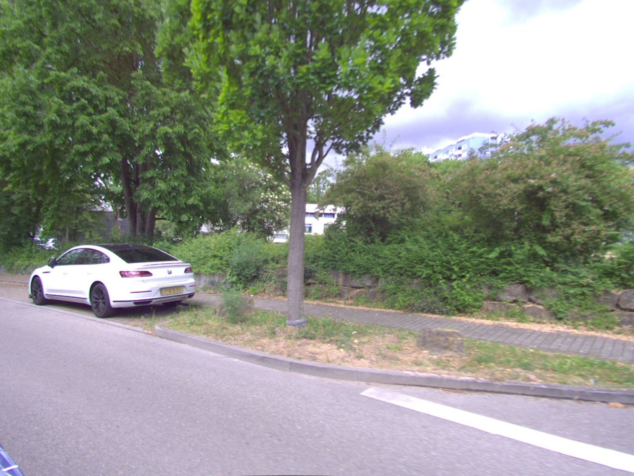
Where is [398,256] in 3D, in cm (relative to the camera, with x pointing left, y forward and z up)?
(-169, 845, -37)

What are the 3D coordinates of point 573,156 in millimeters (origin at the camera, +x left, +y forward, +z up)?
(-4169, 6746, 1296)

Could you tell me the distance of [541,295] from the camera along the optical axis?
6758 mm

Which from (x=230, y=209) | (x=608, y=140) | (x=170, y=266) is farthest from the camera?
(x=230, y=209)

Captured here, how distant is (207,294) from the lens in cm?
1025

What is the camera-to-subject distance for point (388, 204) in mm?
8596

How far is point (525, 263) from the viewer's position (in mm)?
7061

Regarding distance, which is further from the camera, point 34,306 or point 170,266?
point 34,306

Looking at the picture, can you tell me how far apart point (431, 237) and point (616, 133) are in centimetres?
352

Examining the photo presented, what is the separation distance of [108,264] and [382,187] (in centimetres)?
594

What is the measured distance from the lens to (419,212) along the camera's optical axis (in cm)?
908

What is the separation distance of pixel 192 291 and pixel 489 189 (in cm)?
594

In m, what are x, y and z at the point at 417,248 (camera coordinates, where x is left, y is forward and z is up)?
(-2.03, 8.23, -0.22)

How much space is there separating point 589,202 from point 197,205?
10.5m

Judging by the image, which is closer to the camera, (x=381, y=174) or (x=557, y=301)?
(x=557, y=301)

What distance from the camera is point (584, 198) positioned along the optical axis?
6386mm

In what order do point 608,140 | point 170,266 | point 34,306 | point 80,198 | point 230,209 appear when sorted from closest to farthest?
point 608,140 → point 170,266 → point 34,306 → point 230,209 → point 80,198

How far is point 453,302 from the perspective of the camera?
7.44 m

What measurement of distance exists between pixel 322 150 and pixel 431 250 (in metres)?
3.27

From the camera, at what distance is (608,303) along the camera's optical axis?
243 inches

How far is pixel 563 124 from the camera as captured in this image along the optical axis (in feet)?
24.9

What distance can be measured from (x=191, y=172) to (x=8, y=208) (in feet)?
44.9
